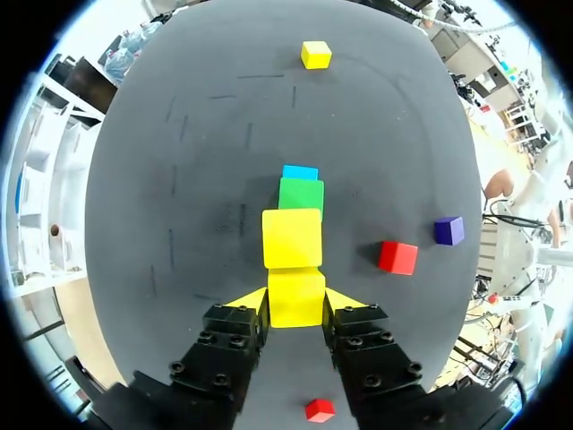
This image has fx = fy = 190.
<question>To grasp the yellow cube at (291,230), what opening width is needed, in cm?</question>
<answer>approx. 3.0 cm</answer>
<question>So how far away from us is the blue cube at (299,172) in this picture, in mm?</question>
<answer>approx. 157 mm</answer>
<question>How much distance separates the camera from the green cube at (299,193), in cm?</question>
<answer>approx. 12.6 cm</answer>
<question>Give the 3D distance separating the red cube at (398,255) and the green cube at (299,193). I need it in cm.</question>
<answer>approx. 11.7 cm</answer>
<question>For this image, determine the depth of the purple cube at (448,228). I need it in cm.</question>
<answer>approx. 17.1 cm</answer>
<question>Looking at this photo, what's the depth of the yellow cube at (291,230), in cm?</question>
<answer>approx. 9.7 cm</answer>
